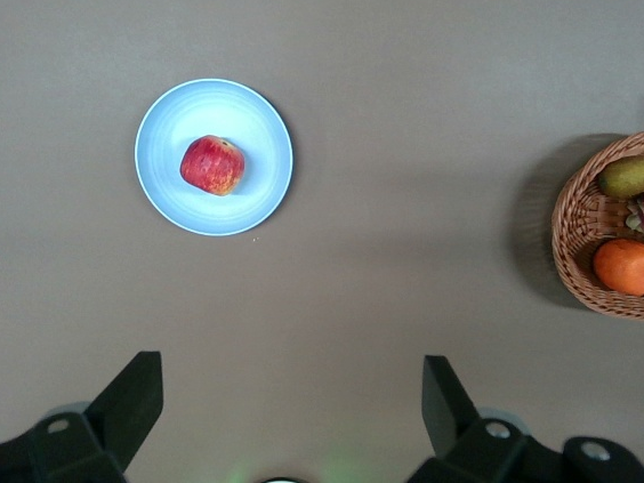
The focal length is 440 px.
(1) Reading the image from right to left, which do you come to first, the apple or the yellow-green fruit at x=628, y=177?
Solution: The yellow-green fruit
(2) To carry the yellow-green fruit at x=628, y=177 over to the apple, should the arm head toward the left side of the frame?
Solution: Yes
(3) Would the gripper need to open wider for the apple than for the blue plate at x=224, y=109?
Solution: No
(4) In a smallest-to-largest lineup, would putting the apple after the blue plate at x=224, y=109 be a mistake?
Solution: Yes
(5) If the camera panned right, would the blue plate at x=224, y=109's distance from the centre of the view grow?
Solution: Yes
